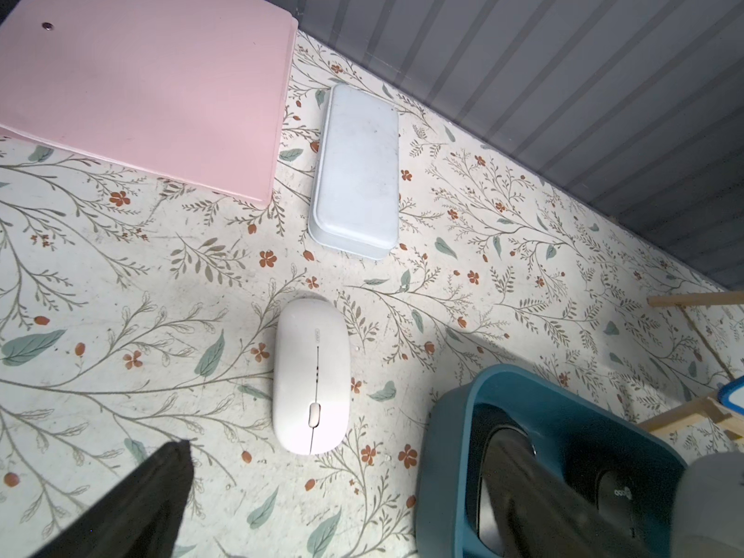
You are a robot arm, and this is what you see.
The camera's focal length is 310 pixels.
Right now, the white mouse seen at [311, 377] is 13.4 cm from the gripper tips.
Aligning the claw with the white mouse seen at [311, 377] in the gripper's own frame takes 1.7 cm to the left and 7.4 cm down.
